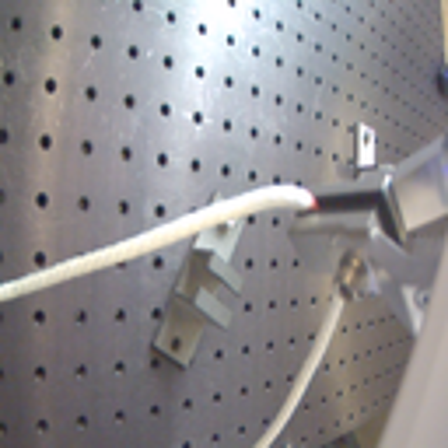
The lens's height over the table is 0.208 m.
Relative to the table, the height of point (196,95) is 0.000 m.
